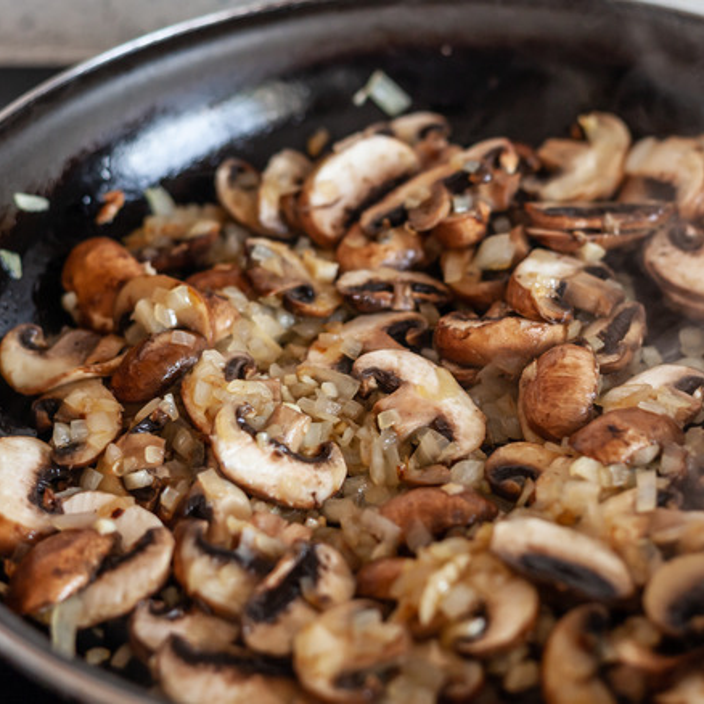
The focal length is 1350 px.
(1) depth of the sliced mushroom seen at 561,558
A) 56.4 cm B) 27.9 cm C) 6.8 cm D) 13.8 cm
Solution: B
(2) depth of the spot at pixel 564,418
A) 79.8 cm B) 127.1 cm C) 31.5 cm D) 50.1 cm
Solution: C
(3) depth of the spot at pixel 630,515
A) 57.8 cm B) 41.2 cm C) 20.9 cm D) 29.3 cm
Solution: D
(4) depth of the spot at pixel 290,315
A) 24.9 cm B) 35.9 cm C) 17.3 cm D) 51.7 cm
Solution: B
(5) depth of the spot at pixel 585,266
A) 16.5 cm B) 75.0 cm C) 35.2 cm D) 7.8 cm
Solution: C
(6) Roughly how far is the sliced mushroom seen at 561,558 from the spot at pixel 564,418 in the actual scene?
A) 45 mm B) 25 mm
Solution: A
